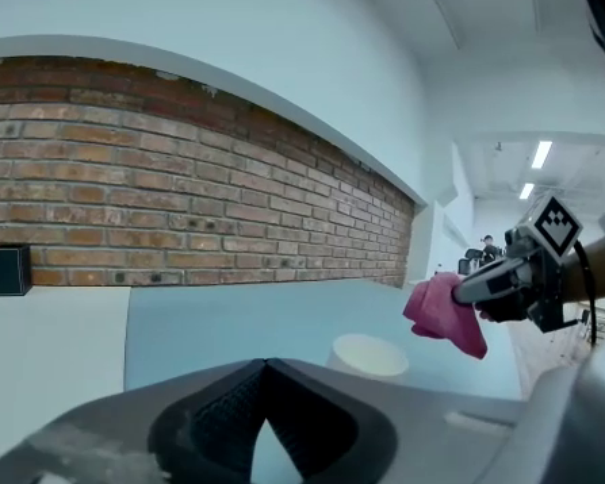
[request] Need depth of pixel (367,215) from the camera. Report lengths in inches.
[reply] 50in
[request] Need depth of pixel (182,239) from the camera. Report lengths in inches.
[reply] 22in
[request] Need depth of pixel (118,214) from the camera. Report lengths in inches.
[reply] 17in
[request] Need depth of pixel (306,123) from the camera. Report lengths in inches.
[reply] 30in
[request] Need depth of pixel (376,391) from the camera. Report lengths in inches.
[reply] 3in
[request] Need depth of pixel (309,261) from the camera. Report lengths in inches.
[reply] 38in
